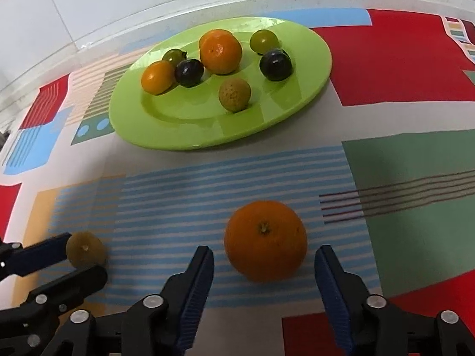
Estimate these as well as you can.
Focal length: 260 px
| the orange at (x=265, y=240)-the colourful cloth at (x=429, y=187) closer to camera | The orange. |
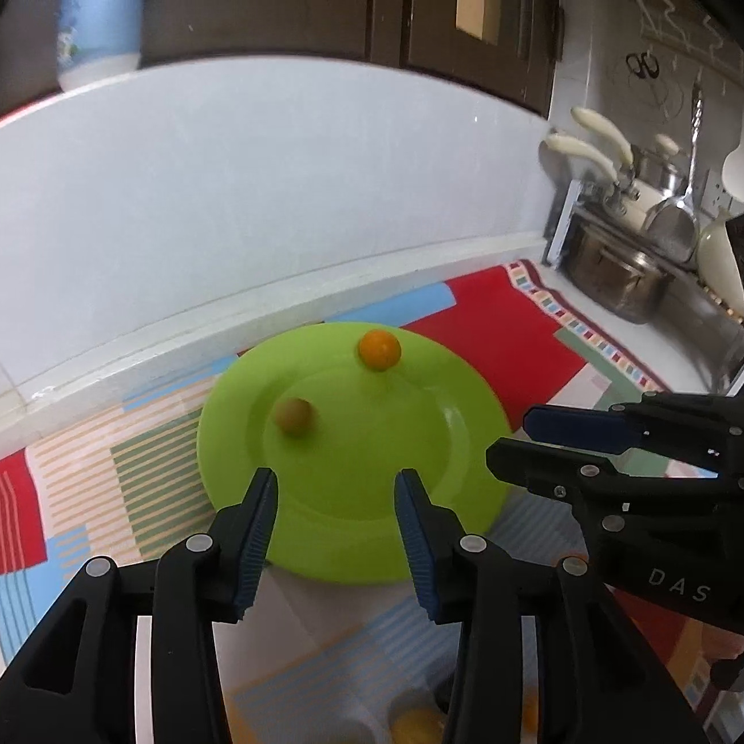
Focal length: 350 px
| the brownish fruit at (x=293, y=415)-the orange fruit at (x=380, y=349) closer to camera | The brownish fruit. |
